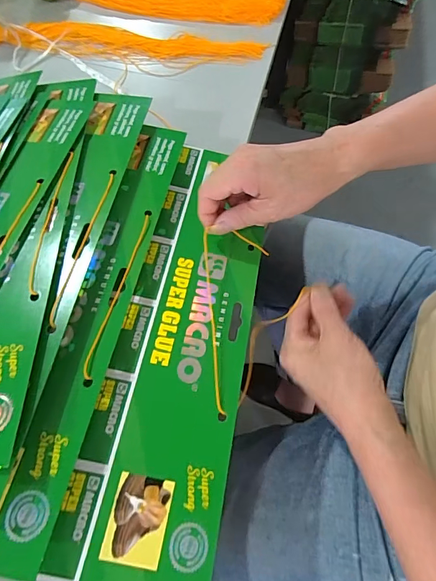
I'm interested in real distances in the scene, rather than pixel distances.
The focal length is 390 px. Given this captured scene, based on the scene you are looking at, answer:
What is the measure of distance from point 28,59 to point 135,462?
536 mm

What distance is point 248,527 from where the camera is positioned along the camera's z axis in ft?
1.39

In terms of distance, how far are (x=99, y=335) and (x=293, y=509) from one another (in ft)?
0.84

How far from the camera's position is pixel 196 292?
0.35 meters

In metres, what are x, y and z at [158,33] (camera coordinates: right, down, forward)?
(-0.093, -0.399, 0.543)

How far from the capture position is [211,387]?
324 millimetres

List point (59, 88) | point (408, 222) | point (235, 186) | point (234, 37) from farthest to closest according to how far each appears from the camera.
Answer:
1. point (408, 222)
2. point (234, 37)
3. point (59, 88)
4. point (235, 186)

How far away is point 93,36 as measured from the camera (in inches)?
20.31

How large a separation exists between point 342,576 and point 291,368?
0.19 meters

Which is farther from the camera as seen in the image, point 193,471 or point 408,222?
point 408,222

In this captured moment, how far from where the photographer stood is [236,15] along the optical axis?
53.3cm

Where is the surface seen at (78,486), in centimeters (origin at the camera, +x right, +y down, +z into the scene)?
(-9.2, 12.6, 29.2)

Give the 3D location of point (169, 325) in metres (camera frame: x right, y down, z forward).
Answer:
(-0.040, 0.025, 0.335)

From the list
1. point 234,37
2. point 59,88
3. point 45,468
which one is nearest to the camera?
point 45,468

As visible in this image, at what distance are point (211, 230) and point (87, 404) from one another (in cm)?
16.6

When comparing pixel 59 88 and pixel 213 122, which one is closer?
pixel 59 88

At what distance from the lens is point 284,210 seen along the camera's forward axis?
12.47 inches

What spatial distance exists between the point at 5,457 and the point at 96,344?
3.35 inches

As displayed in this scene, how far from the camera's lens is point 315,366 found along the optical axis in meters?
0.33

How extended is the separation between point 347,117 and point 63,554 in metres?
1.42

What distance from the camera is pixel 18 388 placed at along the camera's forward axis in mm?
275

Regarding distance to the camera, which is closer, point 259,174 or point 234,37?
point 259,174

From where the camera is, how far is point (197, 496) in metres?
0.30
